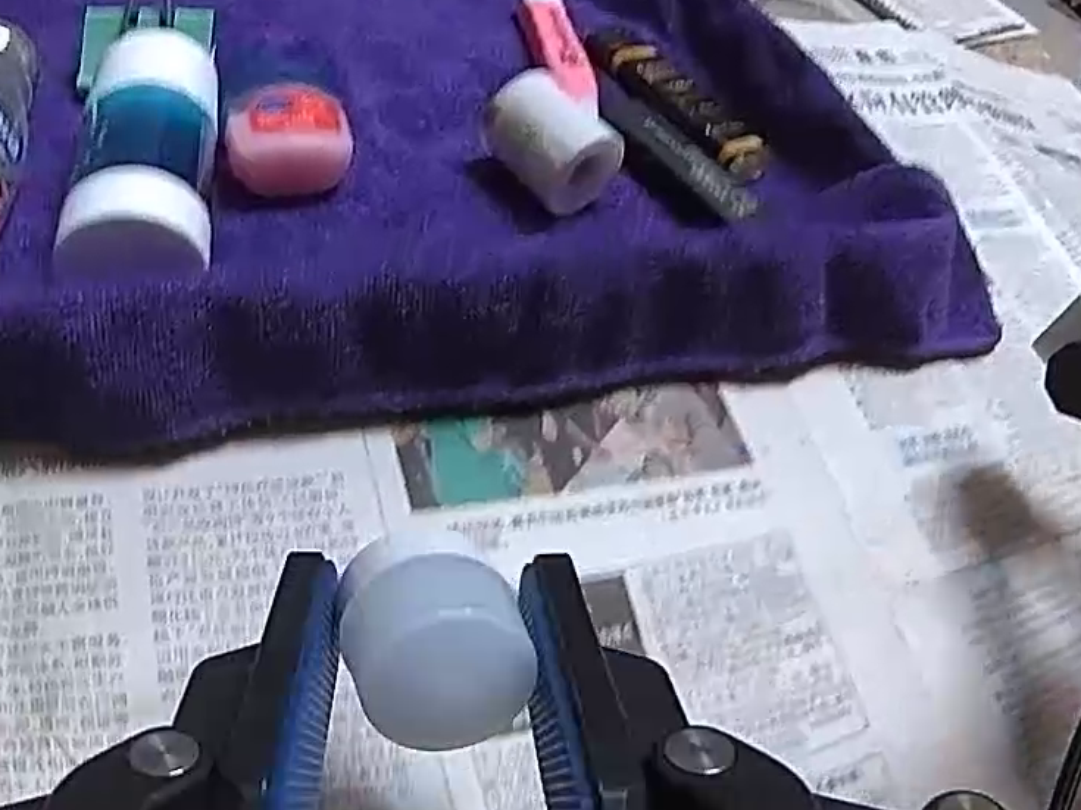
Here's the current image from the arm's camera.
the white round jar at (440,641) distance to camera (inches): 4
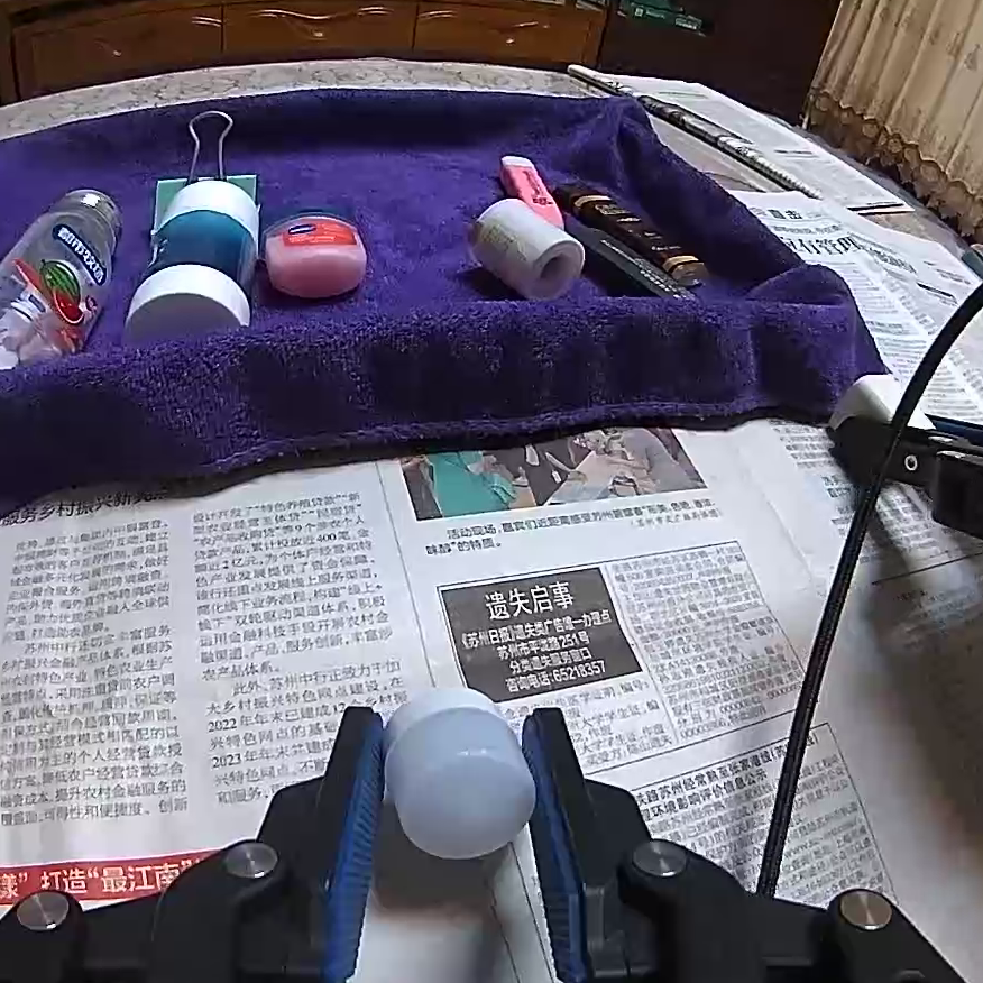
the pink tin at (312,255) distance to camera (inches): 8
